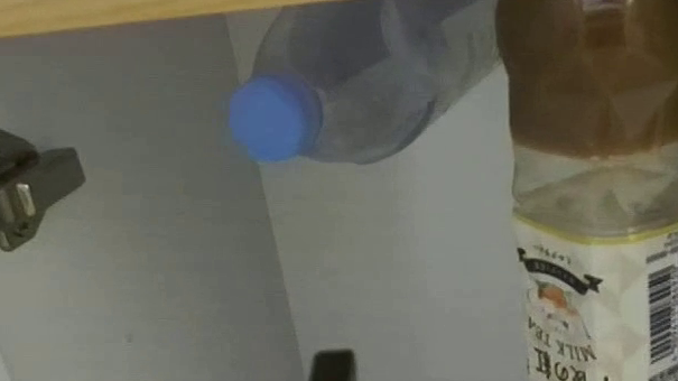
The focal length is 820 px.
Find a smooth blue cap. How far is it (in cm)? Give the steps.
Position in the image: (275, 111)
Endpoints: (229, 118), (322, 118)
Size in pixels = 322 - 229 = 93 px
Real size ≈ 3.3 cm
Depth = focal length * real size / size in pixels = 820 * 3.3 / 93 = 29.1 cm
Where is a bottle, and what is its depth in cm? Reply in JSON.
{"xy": [609, 36], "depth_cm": 24.0}
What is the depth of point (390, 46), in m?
0.33
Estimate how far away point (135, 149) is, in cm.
44.9
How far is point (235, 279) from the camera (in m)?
0.56
